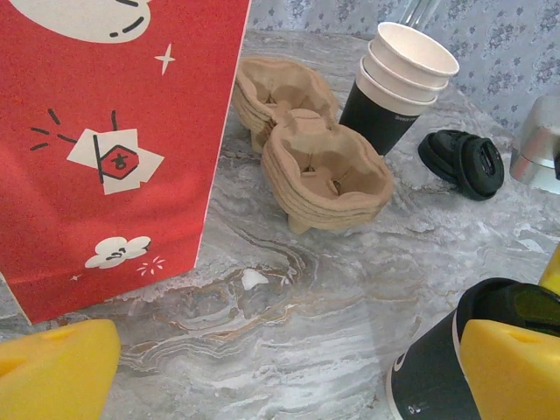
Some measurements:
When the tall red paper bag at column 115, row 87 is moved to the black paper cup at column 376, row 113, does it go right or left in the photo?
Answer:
Right
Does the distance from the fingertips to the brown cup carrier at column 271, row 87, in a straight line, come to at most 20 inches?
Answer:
Yes
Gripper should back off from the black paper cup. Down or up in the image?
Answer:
Down
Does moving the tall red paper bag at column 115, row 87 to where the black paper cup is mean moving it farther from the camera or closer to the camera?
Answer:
Farther
